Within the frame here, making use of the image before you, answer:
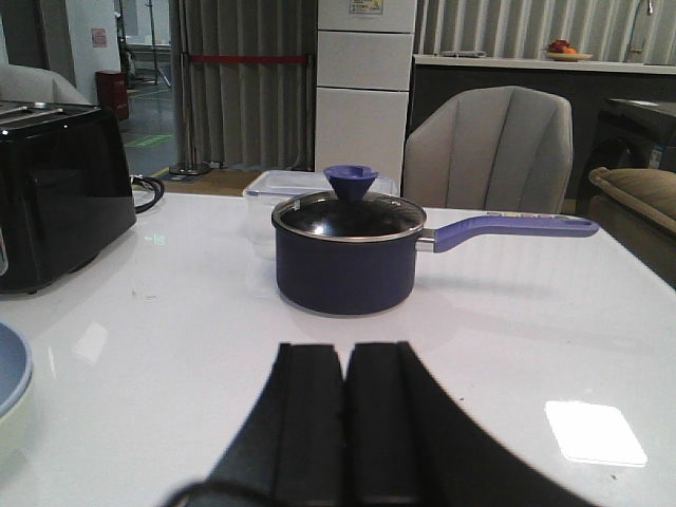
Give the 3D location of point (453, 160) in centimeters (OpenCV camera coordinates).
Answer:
(36.8, -25.1, 161.0)

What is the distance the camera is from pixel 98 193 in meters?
0.650

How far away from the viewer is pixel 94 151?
639 millimetres

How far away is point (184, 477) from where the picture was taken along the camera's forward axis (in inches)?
13.40

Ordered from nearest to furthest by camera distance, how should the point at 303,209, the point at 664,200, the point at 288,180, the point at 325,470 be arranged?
the point at 325,470
the point at 303,209
the point at 288,180
the point at 664,200

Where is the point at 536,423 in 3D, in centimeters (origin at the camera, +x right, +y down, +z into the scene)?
(15.5, 14.0, 40.3)

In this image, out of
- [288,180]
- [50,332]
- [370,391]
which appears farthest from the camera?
[288,180]

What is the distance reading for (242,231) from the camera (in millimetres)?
776

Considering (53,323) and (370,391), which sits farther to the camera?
(53,323)

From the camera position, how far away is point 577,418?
410mm

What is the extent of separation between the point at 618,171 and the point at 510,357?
4.631 ft

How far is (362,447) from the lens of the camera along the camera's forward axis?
85 millimetres

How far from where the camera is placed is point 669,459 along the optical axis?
0.371 meters

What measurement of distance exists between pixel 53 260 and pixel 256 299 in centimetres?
22.2

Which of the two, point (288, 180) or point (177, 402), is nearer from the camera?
point (177, 402)

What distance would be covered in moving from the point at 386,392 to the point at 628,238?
1.612 meters

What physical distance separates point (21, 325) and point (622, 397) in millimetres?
549

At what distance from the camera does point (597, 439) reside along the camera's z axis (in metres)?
0.388

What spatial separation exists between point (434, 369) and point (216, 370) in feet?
0.630

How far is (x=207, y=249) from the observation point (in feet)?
2.313

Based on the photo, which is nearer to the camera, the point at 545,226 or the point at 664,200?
the point at 545,226

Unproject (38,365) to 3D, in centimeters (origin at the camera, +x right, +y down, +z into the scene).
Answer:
(-25.3, 10.6, 44.8)

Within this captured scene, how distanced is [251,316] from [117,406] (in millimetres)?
166
